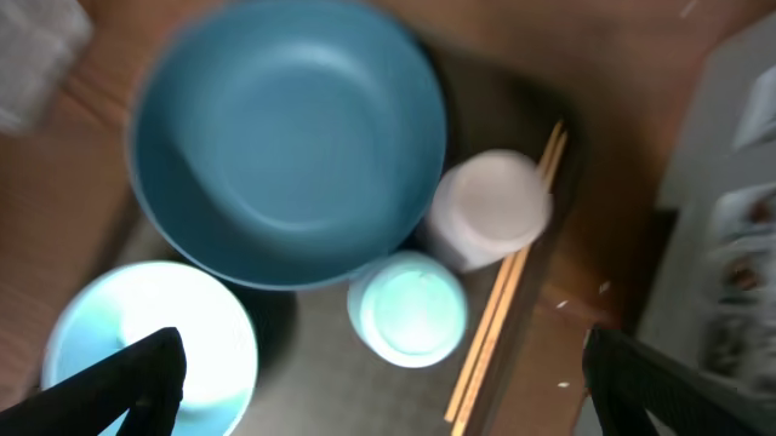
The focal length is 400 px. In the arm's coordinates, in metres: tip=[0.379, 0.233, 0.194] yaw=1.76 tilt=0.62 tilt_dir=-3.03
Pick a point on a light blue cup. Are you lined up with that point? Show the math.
Light blue cup: at (408, 308)
Going straight down, the gripper lands at: (373, 323)
Offset right in the picture ~ 0.019 m
Offset up in the picture ~ 0.009 m
Picture right, in the arm's axes = (cos(yaw), sin(yaw)) = (cos(1.76), sin(1.76)) = (-0.188, 0.982)
Picture up, in the arm's axes = (-sin(yaw), cos(yaw)) = (-0.982, -0.188)
Move = offset right * picture right + offset up * picture up = 0.019 * (-0.188, 0.982) + 0.009 * (-0.982, -0.188) = (-0.012, 0.017) m
Target = tip + move = (0.379, 0.233) + (-0.012, 0.017) = (0.367, 0.250) m
Length of the move = sqrt((-0.012)**2 + 0.017**2) = 0.021 m
Lined up (within 0.02 m)? 0.021 >= 0.02, so no
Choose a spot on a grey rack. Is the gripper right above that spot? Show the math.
Grey rack: at (740, 218)
Going straight down, the gripper lands at: (373, 323)
Offset right in the picture ~ 0.231 m
Offset up in the picture ~ 0.064 m
Picture right, in the arm's axes = (cos(yaw), sin(yaw)) = (cos(1.76), sin(1.76)) = (-0.188, 0.982)
Picture up, in the arm's axes = (-sin(yaw), cos(yaw)) = (-0.982, -0.188)
Move = offset right * picture right + offset up * picture up = 0.231 * (-0.188, 0.982) + 0.064 * (-0.982, -0.188) = (-0.106, 0.215) m
Target = tip + move = (0.379, 0.233) + (-0.106, 0.215) = (0.273, 0.448) m
Length of the move = sqrt((-0.106)**2 + 0.215**2) = 0.240 m
Lined up (within 0.02 m)? 0.240 >= 0.02, so no
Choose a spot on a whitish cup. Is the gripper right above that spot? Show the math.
Whitish cup: at (492, 207)
Going straight down, the gripper lands at: (373, 323)
Offset right in the picture ~ 0.066 m
Offset up in the picture ~ 0.064 m
Picture right, in the arm's axes = (cos(yaw), sin(yaw)) = (cos(1.76), sin(1.76)) = (-0.188, 0.982)
Picture up, in the arm's axes = (-sin(yaw), cos(yaw)) = (-0.982, -0.188)
Move = offset right * picture right + offset up * picture up = 0.066 * (-0.188, 0.982) + 0.064 * (-0.982, -0.188) = (-0.075, 0.053) m
Target = tip + move = (0.379, 0.233) + (-0.075, 0.053) = (0.304, 0.286) m
Length of the move = sqrt((-0.075)**2 + 0.053**2) = 0.092 m
Lined up (within 0.02 m)? 0.092 >= 0.02, so no
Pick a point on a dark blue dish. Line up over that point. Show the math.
Dark blue dish: at (285, 144)
Going straight down, the gripper lands at: (373, 323)
Offset right in the picture ~ -0.066 m
Offset up in the picture ~ 0.127 m
Picture right, in the arm's axes = (cos(yaw), sin(yaw)) = (cos(1.76), sin(1.76)) = (-0.188, 0.982)
Picture up, in the arm's axes = (-sin(yaw), cos(yaw)) = (-0.982, -0.188)
Move = offset right * picture right + offset up * picture up = -0.066 * (-0.188, 0.982) + 0.127 * (-0.982, -0.188) = (-0.112, -0.089) m
Target = tip + move = (0.379, 0.233) + (-0.112, -0.089) = (0.267, 0.144) m
Length of the move = sqrt((-0.112)**2 + (-0.089)**2) = 0.143 m
Lined up before moving (within 0.02 m)? 0.143 >= 0.02, so no
